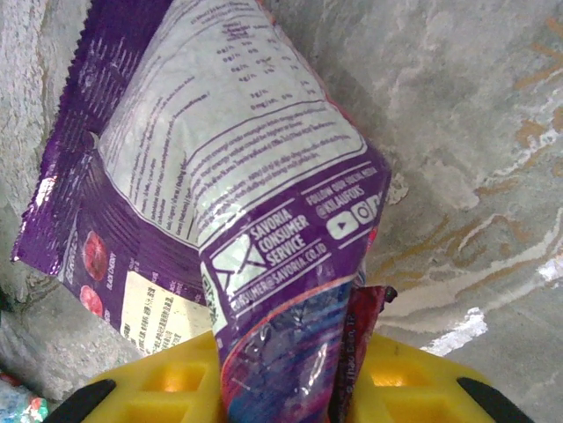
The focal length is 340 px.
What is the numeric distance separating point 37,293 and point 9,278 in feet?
0.079

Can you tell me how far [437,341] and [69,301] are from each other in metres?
0.178

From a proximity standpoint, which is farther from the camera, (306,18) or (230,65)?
(306,18)

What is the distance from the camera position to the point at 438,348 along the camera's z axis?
0.353ft

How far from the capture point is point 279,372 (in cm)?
5.5

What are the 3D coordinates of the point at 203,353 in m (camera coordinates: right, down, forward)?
(-0.017, 0.031, 0.074)

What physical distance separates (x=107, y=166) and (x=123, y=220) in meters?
0.015

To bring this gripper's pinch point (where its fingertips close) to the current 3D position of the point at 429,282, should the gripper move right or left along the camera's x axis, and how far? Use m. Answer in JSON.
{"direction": "right", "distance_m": 0.043}

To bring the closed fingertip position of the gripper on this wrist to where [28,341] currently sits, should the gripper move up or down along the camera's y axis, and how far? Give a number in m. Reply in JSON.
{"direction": "down", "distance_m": 0.044}

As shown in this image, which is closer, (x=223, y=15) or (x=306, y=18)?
(x=223, y=15)

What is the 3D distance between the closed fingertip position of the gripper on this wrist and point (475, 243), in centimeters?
5.9

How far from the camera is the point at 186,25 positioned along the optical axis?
76 millimetres

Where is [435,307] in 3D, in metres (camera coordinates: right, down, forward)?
(0.047, 0.029, 0.105)

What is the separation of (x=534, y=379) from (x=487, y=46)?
0.305 ft

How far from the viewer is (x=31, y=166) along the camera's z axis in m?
0.164

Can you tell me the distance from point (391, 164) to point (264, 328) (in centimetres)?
6.4

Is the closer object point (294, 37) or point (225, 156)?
point (225, 156)

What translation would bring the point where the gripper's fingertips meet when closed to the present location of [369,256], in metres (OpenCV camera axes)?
(0.026, -0.021, 0.016)

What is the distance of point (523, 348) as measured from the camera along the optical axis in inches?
3.83

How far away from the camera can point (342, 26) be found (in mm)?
94

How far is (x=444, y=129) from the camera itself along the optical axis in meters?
0.091

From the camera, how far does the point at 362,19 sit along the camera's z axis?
0.092 metres

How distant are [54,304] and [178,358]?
0.514 feet

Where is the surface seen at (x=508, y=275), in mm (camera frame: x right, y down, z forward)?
(62, 18, 94)

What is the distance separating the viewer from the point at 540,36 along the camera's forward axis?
0.078 meters
